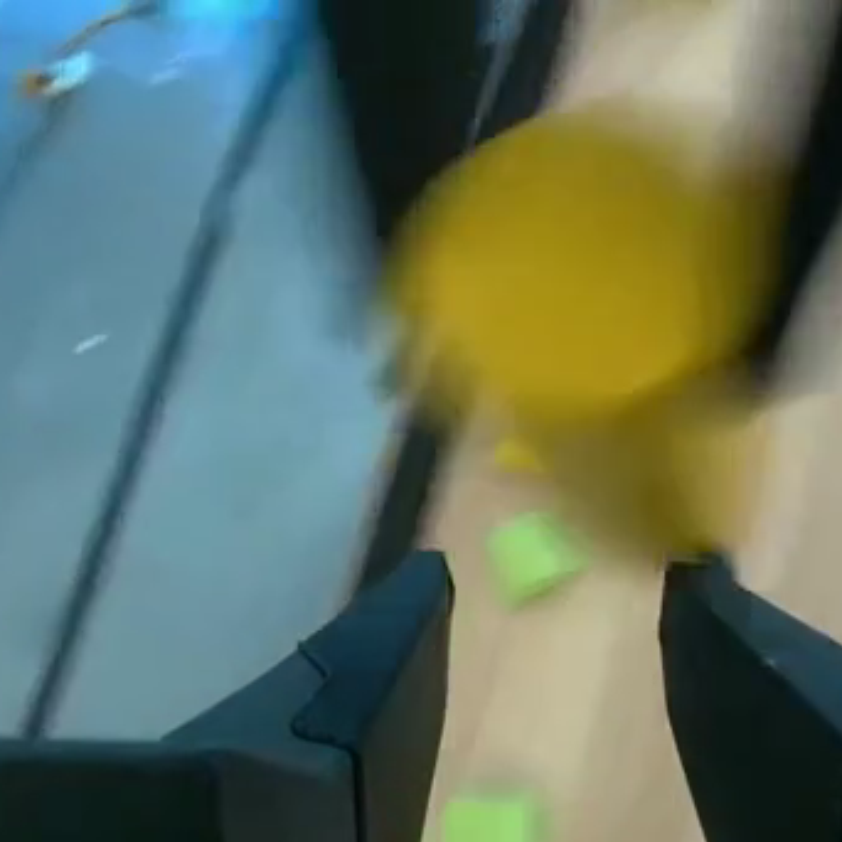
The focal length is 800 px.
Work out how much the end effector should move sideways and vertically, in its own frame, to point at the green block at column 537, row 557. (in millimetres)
Right 12 mm / down 99 mm.

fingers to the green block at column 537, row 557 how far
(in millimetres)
~225 mm.

